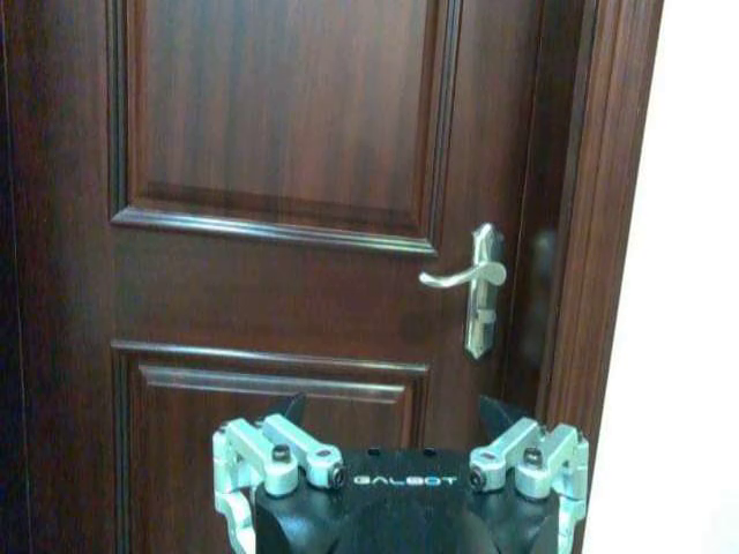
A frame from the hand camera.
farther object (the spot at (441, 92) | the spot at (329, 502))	the spot at (441, 92)
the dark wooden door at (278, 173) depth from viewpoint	437 mm
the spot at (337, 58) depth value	427 mm
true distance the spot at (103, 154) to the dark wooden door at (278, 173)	193 mm
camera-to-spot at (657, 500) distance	440 mm
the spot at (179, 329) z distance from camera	450 mm
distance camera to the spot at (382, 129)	440 mm
